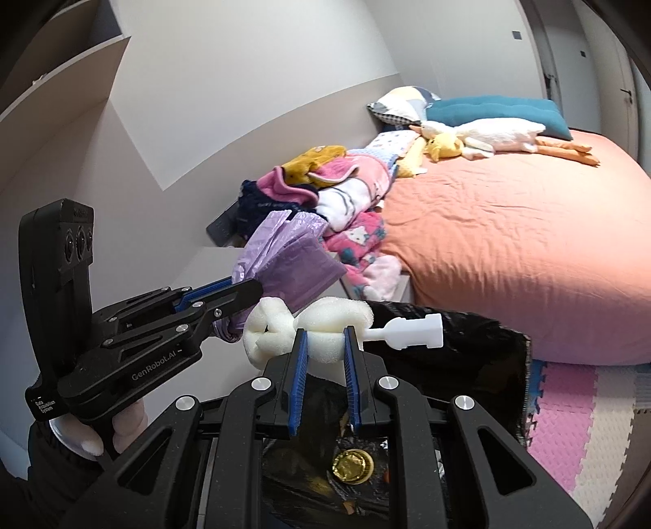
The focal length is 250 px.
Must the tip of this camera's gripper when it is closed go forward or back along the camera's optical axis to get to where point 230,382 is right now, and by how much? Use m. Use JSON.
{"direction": "forward", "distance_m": 0.173}

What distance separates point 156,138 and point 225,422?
2.544 ft

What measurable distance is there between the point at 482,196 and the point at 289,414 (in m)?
1.019

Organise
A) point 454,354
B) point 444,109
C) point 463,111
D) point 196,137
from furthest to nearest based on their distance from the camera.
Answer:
point 444,109, point 463,111, point 196,137, point 454,354

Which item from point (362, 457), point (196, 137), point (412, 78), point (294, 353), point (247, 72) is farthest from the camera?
point (412, 78)

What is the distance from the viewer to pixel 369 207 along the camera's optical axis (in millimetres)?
898

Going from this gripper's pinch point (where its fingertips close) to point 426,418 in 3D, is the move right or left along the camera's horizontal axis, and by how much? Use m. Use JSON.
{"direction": "right", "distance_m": 0.027}

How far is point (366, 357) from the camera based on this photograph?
0.314 feet

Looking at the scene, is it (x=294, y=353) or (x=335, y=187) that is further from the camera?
(x=335, y=187)

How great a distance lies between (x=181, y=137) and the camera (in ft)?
1.881

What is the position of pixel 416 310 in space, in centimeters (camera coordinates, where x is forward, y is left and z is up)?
(38.7, -14.7, -6.0)

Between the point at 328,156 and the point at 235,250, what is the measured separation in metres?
0.527

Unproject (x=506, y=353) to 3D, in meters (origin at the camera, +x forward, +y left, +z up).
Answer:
(0.275, -0.255, -0.113)

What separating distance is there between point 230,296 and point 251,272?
0.031 meters

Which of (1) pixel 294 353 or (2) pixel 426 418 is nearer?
(2) pixel 426 418

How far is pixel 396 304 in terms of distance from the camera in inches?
16.10

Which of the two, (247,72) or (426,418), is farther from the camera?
(247,72)

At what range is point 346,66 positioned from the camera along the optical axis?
118.8 cm

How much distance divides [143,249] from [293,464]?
63.3 centimetres

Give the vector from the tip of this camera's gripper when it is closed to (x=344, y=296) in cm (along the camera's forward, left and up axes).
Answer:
(32.1, -3.1, -0.4)

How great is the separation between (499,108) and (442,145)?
24.82 inches

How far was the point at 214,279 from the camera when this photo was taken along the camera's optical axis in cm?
52.6

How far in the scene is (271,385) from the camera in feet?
0.250

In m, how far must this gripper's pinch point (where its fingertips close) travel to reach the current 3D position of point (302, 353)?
0.030

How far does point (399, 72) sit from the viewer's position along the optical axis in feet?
6.185

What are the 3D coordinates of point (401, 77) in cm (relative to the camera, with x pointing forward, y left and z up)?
(192.7, -78.1, 205.0)

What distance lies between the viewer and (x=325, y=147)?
91.8 cm
